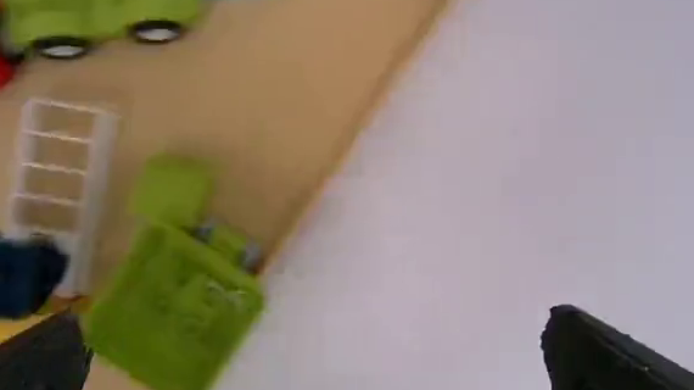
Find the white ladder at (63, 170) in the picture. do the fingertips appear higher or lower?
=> lower
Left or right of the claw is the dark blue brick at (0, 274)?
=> left
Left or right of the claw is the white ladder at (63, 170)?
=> left
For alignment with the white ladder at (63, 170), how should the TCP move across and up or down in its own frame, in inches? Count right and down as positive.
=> (-5.2, 1.6)
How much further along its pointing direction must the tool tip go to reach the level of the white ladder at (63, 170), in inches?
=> 5.9
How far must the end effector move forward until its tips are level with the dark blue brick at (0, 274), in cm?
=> 9.2
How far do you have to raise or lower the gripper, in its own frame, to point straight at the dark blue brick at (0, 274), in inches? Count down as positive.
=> 2.4
